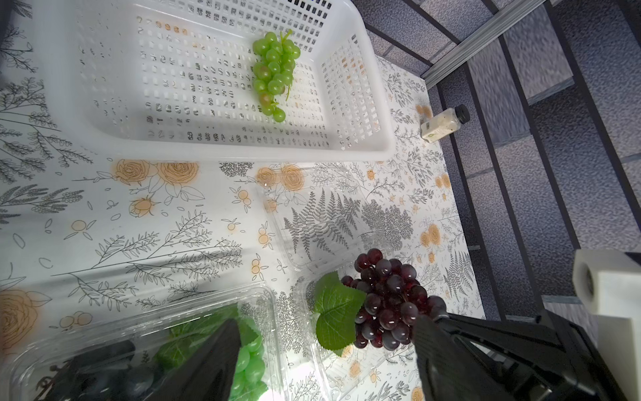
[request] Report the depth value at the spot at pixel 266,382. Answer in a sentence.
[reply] By my estimate, the spot at pixel 266,382 is 259 millimetres from the camera.
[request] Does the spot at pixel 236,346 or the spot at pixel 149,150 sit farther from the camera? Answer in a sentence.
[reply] For the spot at pixel 236,346 versus the spot at pixel 149,150, the deeper object is the spot at pixel 149,150.
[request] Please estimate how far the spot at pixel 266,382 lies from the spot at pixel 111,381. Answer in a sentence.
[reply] The real-world distance between the spot at pixel 266,382 and the spot at pixel 111,381 is approximately 156 millimetres.
